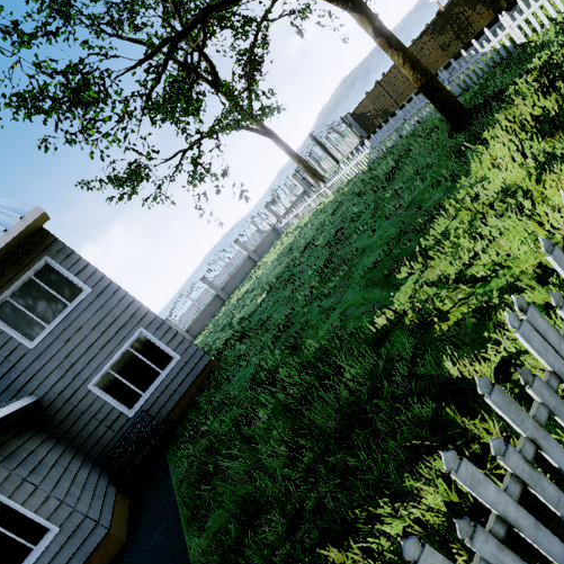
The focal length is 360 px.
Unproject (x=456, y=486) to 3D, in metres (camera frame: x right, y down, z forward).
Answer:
(1.24, 1.46, 2.47)

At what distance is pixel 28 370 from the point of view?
915 centimetres

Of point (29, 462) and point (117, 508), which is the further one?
point (117, 508)

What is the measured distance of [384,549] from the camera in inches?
101

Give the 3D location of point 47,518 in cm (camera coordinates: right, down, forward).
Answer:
(-412, 418, 639)

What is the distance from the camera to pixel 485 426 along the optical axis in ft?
8.41

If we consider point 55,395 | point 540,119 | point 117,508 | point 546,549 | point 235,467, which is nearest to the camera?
point 546,549

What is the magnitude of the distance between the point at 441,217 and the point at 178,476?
22.2ft

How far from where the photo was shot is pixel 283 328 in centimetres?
834

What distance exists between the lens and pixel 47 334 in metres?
9.42

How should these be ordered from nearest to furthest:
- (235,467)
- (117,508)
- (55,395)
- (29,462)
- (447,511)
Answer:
(447,511), (235,467), (29,462), (117,508), (55,395)

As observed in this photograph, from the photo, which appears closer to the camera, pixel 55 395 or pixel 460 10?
pixel 55 395

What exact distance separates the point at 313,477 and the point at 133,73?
6.93 meters

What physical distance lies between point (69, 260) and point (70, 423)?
4.23 metres

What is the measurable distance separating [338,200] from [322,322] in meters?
9.63

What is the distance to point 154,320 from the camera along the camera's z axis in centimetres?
1038

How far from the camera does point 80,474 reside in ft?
26.3

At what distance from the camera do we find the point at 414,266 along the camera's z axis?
5159 millimetres

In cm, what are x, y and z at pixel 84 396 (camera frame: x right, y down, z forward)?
(-510, 300, 947)

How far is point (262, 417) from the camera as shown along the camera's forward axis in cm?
550

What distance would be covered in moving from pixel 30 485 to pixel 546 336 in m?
8.06

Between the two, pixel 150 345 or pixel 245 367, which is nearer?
pixel 245 367

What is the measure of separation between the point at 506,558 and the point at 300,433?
3.00m
